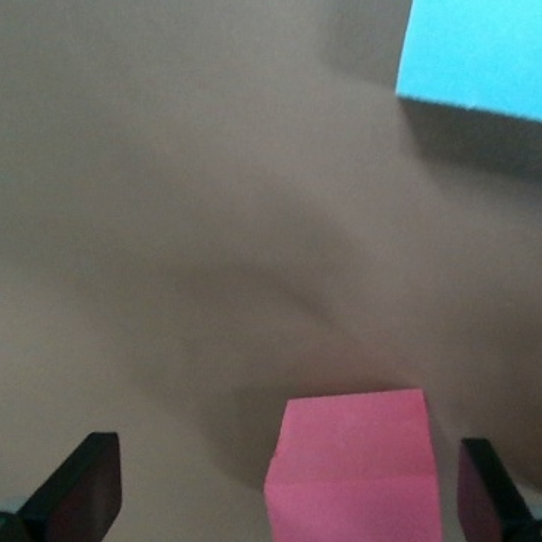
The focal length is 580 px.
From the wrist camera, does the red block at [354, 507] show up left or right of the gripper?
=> Right.
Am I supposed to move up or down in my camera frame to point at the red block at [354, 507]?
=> Down.
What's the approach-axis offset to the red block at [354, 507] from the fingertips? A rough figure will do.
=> ~19 mm.
